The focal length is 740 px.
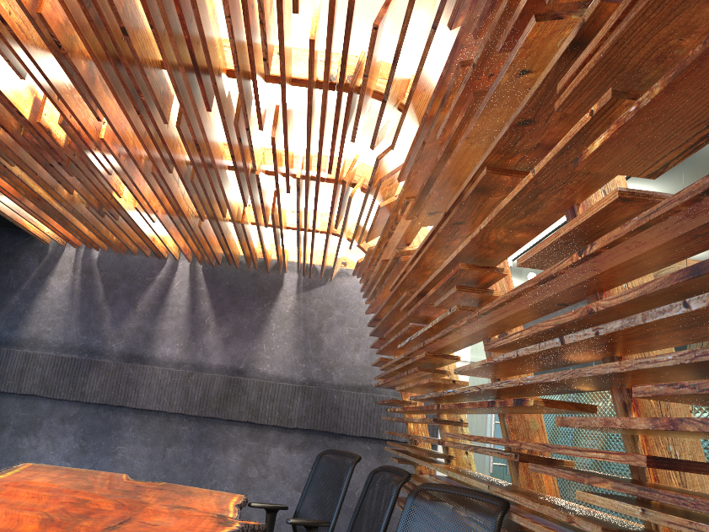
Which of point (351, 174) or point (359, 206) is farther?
point (359, 206)

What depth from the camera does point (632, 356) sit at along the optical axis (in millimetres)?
2226

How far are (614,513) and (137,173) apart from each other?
3.87 m

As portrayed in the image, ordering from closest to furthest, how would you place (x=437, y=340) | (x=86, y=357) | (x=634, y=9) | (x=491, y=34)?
1. (x=634, y=9)
2. (x=491, y=34)
3. (x=437, y=340)
4. (x=86, y=357)

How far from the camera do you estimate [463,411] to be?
3818 millimetres

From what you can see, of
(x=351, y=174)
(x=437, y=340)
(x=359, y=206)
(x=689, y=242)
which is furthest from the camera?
(x=359, y=206)

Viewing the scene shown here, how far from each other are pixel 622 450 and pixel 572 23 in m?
3.05

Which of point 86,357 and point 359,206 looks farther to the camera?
point 86,357

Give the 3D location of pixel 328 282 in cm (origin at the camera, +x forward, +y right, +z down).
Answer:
(862, -30, 19)

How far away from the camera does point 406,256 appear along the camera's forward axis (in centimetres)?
467

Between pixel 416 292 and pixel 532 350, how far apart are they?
1911 millimetres

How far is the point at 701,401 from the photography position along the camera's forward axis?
1628mm

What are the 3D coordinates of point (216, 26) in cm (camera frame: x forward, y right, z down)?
(328, -64, -110)

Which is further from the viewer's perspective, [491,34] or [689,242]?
[491,34]

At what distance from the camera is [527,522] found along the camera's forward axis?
9.03ft

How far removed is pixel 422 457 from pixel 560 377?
364 centimetres

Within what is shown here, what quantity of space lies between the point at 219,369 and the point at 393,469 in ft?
14.8

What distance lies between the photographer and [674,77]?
51.9 inches

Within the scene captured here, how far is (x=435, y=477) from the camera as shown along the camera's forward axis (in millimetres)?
4581

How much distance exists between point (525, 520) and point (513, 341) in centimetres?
68

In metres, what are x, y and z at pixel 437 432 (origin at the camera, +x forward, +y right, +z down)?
(8.40, 0.90, 1.79)

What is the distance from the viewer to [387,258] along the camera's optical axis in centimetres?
582

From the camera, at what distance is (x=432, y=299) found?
394 cm
